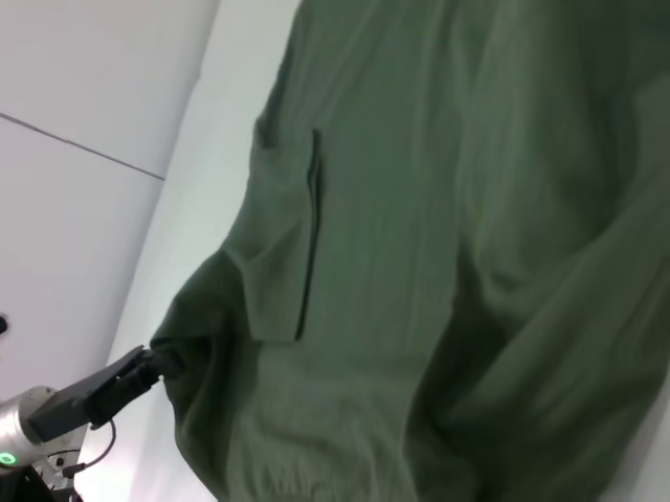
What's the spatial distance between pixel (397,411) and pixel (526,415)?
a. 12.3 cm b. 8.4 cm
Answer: b.
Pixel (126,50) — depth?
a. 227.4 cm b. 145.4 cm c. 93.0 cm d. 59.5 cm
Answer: c.
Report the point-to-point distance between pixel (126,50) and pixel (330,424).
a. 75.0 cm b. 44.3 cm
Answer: a.
